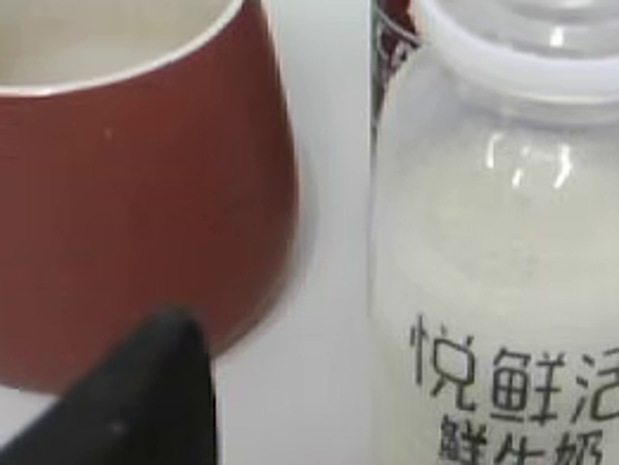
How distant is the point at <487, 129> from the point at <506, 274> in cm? around 2 cm
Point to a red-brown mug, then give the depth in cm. <50, 138>, 22 cm
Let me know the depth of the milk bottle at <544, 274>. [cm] around 15 cm
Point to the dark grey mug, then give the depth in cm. not in this picture
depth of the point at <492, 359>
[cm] around 16 cm
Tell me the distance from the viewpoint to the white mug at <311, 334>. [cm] white mug not found
